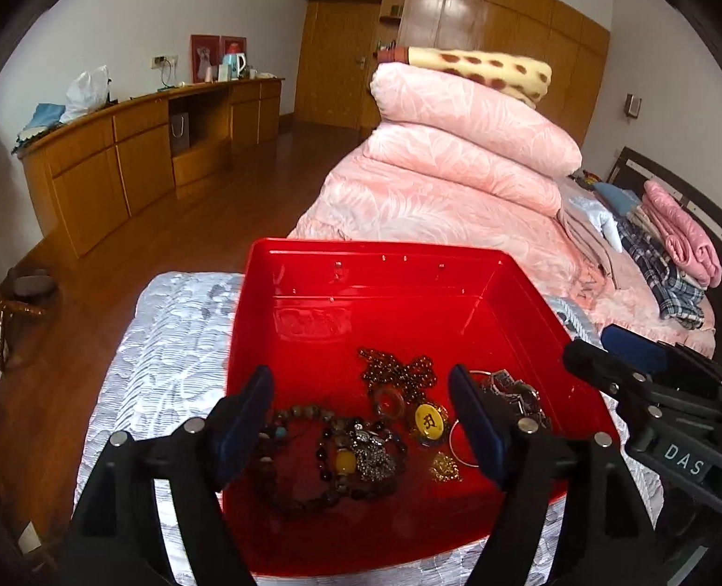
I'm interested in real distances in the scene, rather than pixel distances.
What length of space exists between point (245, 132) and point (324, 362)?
2306mm

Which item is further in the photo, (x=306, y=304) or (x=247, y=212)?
(x=247, y=212)

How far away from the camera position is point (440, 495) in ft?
0.506

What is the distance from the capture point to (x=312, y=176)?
5.878ft

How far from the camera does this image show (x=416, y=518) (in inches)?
5.57

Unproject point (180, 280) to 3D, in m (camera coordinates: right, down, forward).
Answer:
(-0.196, -0.014, 0.267)

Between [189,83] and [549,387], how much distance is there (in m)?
2.562

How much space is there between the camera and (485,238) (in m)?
0.615

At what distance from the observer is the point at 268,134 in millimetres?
2247

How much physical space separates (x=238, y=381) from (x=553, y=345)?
0.246m

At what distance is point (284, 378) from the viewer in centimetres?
20.9

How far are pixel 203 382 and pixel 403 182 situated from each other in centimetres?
66.9

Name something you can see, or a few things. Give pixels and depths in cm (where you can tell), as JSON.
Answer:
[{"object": "bed", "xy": [453, 215], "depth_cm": 63.5}, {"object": "dark bead bracelet", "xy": [295, 457]}, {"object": "brown bead necklace", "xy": [397, 369]}, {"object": "yellow pendant", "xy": [428, 422], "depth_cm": 19.0}, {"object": "red tray", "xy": [383, 266], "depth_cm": 26.5}]

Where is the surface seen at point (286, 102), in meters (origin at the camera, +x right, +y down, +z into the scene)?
(-0.982, -2.522, 3.083)

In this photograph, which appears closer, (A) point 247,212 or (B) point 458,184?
(B) point 458,184

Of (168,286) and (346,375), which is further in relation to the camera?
(168,286)

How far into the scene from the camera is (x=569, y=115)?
2129 mm

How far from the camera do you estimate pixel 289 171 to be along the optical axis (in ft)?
5.965
